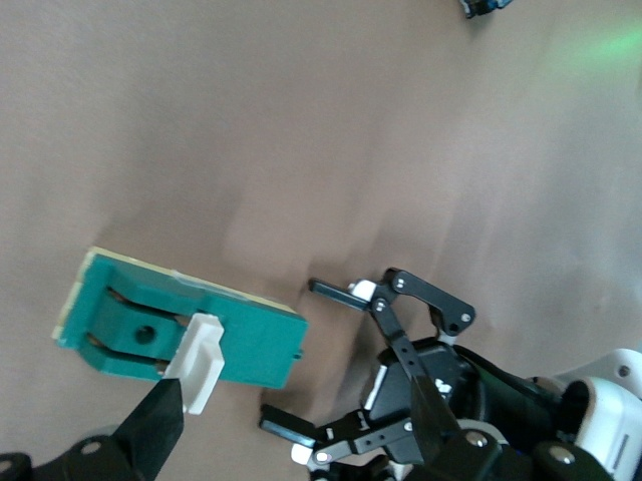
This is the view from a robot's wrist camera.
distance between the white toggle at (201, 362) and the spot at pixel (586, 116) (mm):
425
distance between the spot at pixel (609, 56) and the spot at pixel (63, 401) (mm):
532
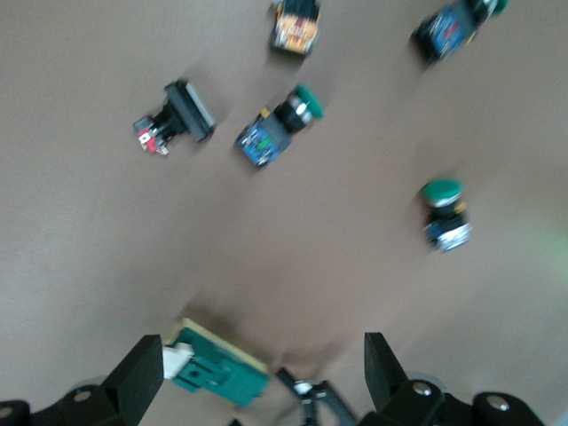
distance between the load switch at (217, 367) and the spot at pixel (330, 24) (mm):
348
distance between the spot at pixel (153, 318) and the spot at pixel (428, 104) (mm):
366
